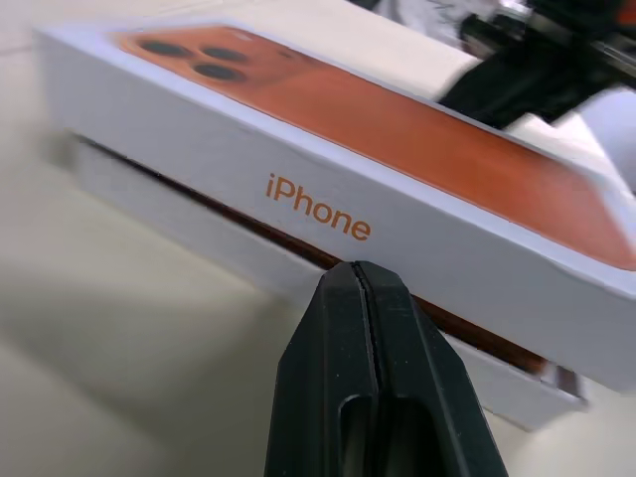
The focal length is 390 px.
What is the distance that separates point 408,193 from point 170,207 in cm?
7.7

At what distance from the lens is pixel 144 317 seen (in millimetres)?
111

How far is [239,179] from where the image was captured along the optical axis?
0.100 metres

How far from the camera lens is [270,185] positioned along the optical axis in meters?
0.097

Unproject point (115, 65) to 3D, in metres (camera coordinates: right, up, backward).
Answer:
(-0.051, 0.045, -0.099)

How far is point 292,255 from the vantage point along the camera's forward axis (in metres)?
0.115

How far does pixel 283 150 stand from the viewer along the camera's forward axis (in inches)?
3.56

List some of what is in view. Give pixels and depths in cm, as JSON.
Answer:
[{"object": "lid", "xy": [327, 149], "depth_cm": 9.1}]

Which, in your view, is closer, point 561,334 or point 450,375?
point 450,375

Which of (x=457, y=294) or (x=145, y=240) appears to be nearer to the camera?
(x=457, y=294)

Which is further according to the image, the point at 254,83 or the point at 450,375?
the point at 254,83

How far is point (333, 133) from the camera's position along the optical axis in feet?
0.322

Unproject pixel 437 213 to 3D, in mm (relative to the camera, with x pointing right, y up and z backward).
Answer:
(26, 6, -84)

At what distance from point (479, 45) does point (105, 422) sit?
0.706 ft

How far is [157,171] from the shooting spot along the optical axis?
11.1 centimetres

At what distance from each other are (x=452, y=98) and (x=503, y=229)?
11.4 centimetres

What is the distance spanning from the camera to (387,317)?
0.221 ft

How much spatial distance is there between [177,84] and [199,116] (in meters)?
0.011
